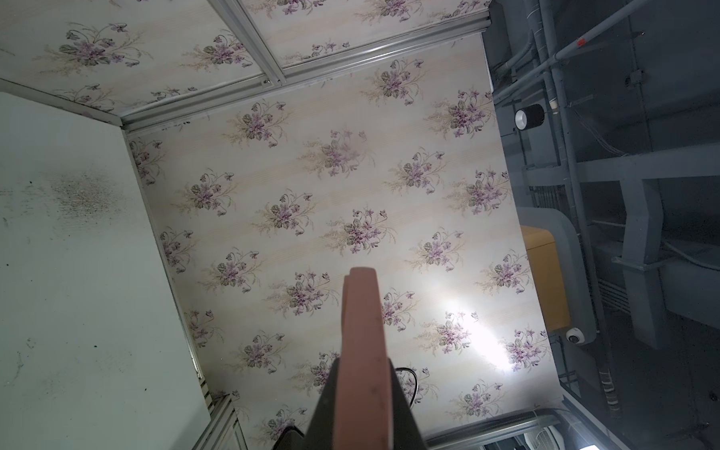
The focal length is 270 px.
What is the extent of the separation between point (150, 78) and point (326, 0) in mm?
408

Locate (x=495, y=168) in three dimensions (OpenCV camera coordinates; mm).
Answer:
(385, -151, 756)

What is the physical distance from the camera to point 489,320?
0.797 m

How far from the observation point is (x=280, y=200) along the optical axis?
0.746 meters

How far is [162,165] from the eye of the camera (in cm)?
72.1

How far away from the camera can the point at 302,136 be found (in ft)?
2.383

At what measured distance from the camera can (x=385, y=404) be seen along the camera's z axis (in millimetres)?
68

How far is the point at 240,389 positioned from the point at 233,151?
632 millimetres

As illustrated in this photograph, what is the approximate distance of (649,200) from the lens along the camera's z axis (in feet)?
5.626

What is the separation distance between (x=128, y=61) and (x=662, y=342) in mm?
3059

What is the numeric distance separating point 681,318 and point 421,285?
2.381 m

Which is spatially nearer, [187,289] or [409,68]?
[409,68]

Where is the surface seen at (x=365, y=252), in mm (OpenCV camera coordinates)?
(14, 72, 771)

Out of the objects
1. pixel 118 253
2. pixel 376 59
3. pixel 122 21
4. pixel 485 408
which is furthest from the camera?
pixel 485 408

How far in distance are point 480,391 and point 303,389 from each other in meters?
0.523

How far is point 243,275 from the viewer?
2.510 ft

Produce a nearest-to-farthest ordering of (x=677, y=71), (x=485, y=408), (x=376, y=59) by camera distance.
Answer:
(x=376, y=59) → (x=485, y=408) → (x=677, y=71)

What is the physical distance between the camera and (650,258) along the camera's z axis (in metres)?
1.784

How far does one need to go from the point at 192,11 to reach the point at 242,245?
19.63 inches

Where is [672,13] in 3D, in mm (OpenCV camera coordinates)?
(2082, -1316, 1734)

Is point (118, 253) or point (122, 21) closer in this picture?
point (122, 21)

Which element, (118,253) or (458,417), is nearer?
(118,253)

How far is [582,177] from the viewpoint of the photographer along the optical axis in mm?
2111
